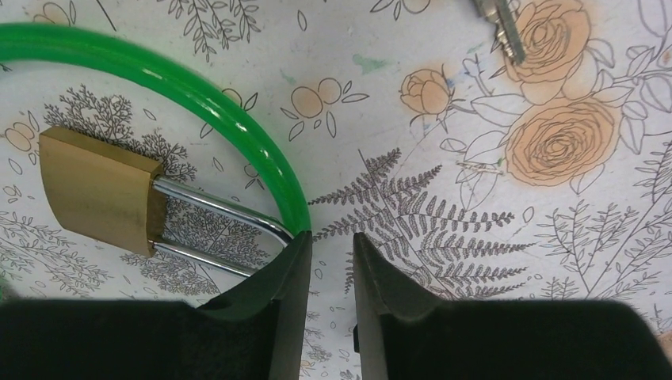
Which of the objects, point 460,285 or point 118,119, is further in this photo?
point 460,285

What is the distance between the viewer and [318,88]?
12.5cm

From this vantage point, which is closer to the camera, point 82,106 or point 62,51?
point 62,51

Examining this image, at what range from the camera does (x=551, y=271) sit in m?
0.174

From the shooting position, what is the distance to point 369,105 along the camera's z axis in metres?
0.128

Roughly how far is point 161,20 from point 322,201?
92 mm

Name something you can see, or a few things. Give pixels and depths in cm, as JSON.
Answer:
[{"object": "brass padlock", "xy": [99, 190], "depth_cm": 14.1}]

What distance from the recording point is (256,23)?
113 millimetres

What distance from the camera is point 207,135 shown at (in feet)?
0.463

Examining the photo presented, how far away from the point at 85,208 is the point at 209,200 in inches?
2.15

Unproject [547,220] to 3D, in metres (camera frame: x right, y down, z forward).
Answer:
(0.096, 0.012, 0.154)

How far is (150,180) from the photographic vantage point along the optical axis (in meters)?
0.139

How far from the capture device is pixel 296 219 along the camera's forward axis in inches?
6.05

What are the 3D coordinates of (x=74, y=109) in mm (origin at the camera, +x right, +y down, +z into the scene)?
(-108, -34, 138)

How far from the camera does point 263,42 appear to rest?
0.117m

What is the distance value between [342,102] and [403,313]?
3.37 inches

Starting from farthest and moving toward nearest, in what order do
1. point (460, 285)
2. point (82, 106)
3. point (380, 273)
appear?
point (460, 285) → point (82, 106) → point (380, 273)

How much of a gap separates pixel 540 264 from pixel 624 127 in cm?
7.7
